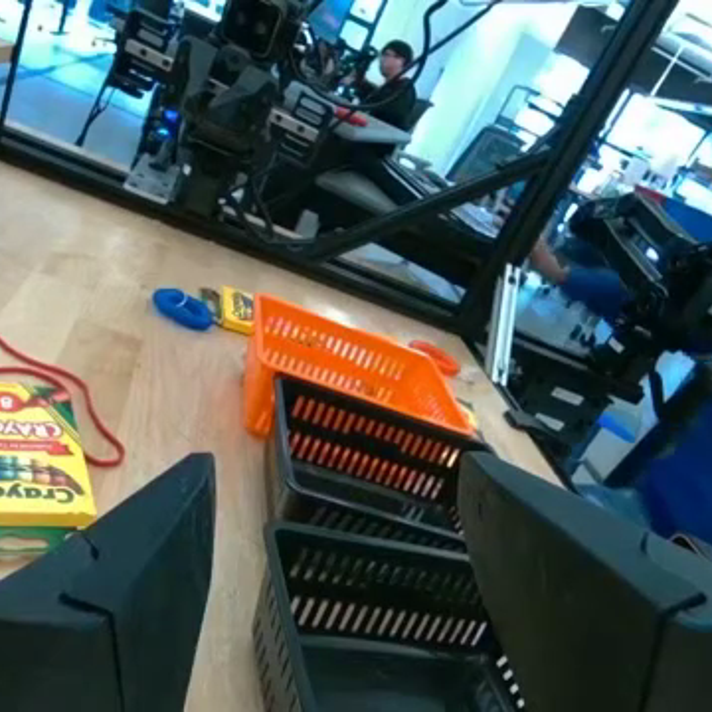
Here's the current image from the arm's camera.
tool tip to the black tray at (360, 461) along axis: 10.6 in
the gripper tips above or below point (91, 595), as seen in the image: above
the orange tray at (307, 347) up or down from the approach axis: down
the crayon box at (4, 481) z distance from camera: 11.4 in
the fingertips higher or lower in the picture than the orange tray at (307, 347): lower
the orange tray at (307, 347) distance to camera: 19.7 in
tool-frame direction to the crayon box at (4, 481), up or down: down
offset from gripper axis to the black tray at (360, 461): 1.7 in to the right; 5.7 in down
